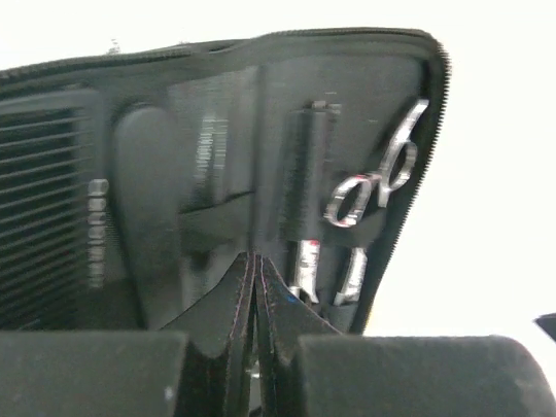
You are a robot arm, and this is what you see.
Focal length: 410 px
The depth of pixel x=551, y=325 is 176 mm.
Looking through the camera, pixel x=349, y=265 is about 209 mm away.
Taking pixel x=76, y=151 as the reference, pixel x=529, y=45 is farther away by 146 mm.
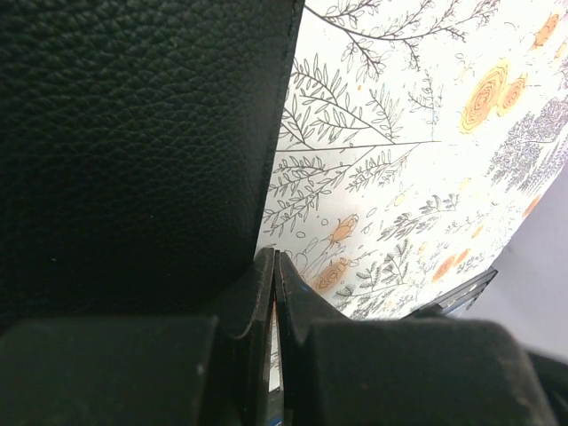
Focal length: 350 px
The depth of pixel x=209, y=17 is 80 mm.
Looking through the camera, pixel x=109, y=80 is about 72 mm away.
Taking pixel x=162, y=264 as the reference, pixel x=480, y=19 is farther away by 53 mm.
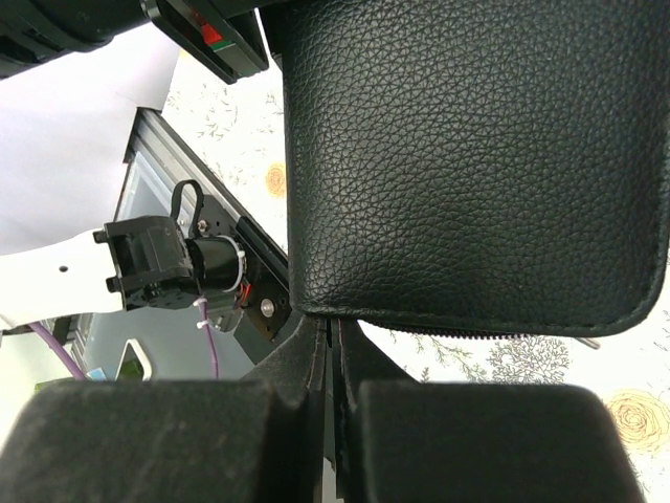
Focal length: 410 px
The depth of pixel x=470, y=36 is 97 mm.
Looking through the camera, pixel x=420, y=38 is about 99 mm away.
